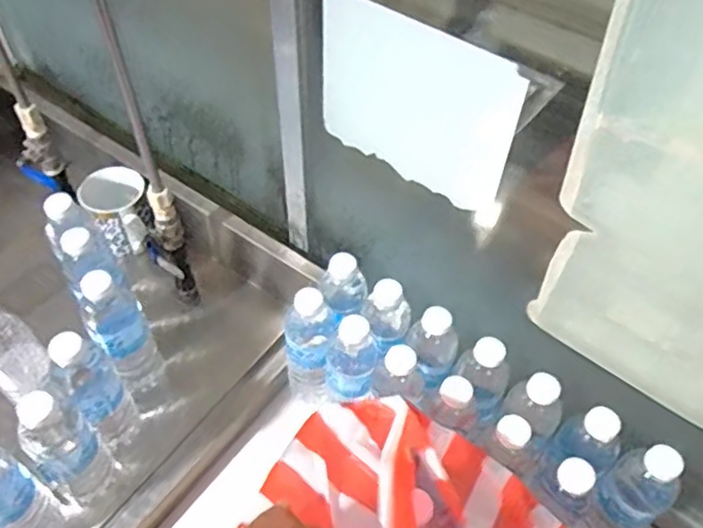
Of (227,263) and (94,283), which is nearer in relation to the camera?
(94,283)

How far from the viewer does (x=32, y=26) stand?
3.575 feet

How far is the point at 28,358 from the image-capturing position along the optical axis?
0.698 meters

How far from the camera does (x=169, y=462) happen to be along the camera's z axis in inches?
29.56

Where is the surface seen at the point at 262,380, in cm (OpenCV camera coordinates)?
(-11.0, 14.5, 80.4)

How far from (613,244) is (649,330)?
9.3 cm

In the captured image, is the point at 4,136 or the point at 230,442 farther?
the point at 4,136

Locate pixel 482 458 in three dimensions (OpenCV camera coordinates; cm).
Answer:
(11.8, 17.6, 58.4)

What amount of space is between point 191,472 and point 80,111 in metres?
0.730

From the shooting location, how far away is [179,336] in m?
0.871

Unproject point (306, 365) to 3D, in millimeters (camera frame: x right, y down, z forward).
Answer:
(-52, 117, 746)

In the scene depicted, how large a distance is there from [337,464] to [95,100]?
32.70 inches

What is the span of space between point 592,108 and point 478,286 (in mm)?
270

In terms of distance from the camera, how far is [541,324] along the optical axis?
2.136 feet

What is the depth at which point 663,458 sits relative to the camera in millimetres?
601

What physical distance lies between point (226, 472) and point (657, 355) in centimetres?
50.2

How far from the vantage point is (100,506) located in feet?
2.385

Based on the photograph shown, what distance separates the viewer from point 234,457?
0.790m

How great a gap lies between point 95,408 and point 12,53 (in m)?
0.730

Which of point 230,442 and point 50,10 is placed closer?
point 230,442

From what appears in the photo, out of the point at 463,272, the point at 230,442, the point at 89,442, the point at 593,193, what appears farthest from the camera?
the point at 230,442

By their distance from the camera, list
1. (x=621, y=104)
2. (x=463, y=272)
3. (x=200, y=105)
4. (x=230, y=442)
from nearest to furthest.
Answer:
(x=621, y=104)
(x=463, y=272)
(x=230, y=442)
(x=200, y=105)

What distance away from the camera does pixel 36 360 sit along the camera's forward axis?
0.703 m
